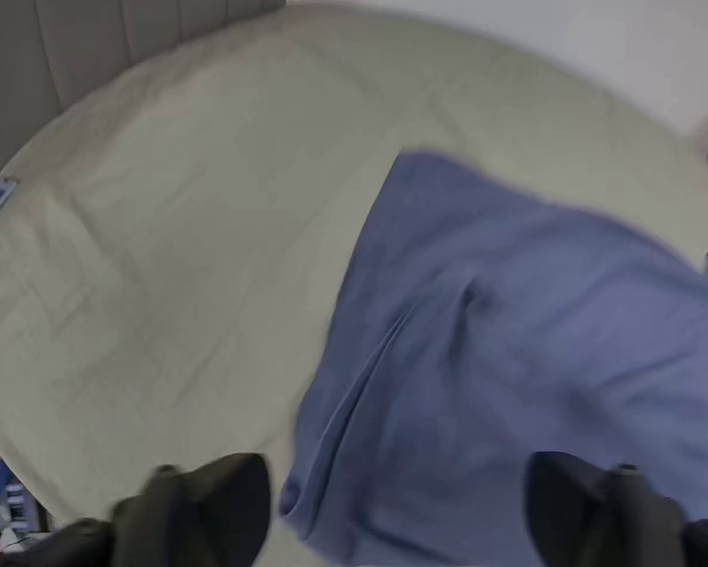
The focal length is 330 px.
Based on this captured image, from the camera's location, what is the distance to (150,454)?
14.7 centimetres

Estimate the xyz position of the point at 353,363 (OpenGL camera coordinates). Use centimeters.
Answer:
(-0.1, -4.4, -18.2)

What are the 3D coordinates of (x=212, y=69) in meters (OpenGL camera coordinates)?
(-0.220, 0.319, -0.410)

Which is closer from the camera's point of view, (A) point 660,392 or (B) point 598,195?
(A) point 660,392

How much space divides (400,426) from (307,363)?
2.45 inches

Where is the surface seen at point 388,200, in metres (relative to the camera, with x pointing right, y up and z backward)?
(0.027, 0.066, -0.259)

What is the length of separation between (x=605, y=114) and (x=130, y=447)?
2.725ft

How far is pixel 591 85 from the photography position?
2.013 feet

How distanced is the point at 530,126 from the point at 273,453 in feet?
1.510

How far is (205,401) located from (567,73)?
3.192 feet

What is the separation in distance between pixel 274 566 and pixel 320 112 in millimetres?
384

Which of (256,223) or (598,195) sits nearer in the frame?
(256,223)

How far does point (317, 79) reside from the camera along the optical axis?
386mm

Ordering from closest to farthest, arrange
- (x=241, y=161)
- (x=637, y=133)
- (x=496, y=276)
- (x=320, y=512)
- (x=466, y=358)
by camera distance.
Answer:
(x=320, y=512)
(x=466, y=358)
(x=496, y=276)
(x=241, y=161)
(x=637, y=133)

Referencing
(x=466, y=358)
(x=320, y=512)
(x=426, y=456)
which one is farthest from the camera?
(x=466, y=358)

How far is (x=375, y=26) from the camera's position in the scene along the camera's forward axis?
1.931ft

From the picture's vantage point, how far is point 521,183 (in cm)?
29.4

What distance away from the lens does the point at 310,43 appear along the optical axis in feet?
1.574

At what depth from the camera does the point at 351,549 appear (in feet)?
0.428

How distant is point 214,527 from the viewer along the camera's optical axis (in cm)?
6.1

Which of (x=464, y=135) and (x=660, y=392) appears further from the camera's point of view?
(x=464, y=135)

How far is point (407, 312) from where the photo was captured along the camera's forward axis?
0.199 meters

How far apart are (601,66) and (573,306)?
3.224 ft
